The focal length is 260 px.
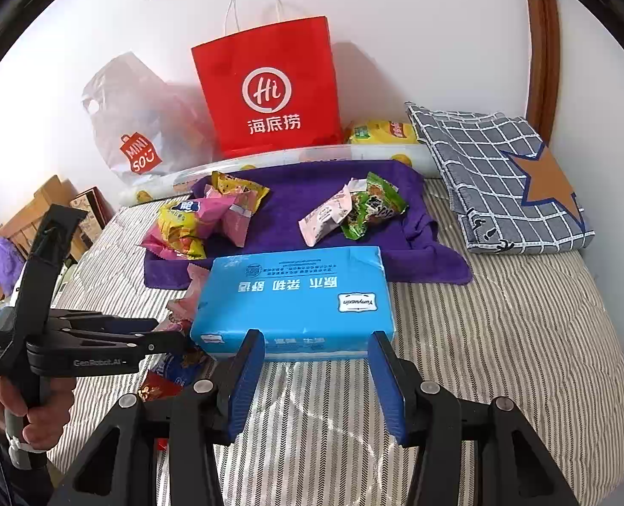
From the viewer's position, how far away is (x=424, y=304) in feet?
0.785

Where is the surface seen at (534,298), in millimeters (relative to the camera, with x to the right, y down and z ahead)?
(254, 46, 217)

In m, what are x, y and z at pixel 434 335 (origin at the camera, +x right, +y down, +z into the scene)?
(0.113, 0.074, 0.215)

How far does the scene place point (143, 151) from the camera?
42.1 centimetres

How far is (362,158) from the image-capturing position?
1.272 feet

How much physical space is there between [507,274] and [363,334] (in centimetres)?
21.1

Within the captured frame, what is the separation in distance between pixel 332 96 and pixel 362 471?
0.473 metres

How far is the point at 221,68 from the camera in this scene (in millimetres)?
342

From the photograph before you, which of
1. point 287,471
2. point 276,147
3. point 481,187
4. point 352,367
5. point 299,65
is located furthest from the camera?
point 276,147

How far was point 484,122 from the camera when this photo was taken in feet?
1.245

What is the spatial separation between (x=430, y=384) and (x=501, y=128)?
515mm

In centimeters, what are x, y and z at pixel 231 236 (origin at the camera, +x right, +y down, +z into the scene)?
(-10.2, -2.2, 32.1)

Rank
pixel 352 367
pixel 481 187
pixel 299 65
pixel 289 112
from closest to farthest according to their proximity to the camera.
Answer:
1. pixel 352 367
2. pixel 481 187
3. pixel 299 65
4. pixel 289 112

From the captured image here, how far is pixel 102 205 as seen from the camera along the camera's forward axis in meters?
0.693

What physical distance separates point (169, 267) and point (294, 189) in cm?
22.2

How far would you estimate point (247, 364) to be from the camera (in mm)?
86

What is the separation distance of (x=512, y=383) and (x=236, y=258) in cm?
28.3

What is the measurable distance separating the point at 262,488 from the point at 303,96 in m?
0.498

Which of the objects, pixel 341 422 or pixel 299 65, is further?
pixel 299 65

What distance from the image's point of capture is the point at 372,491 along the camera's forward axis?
0.128 metres

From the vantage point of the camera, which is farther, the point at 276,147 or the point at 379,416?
the point at 276,147

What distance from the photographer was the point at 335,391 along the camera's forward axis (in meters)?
0.192

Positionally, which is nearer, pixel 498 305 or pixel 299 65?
pixel 498 305
